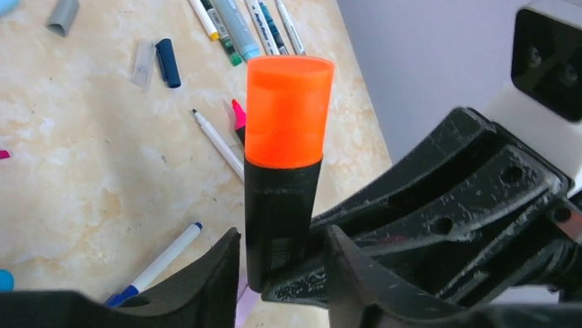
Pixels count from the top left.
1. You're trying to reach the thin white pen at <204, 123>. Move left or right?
left
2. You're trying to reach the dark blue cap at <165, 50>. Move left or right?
left
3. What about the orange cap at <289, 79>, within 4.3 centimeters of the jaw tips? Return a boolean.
false
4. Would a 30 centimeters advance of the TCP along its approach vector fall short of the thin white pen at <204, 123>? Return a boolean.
false
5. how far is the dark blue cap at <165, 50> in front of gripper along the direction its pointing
21 centimeters
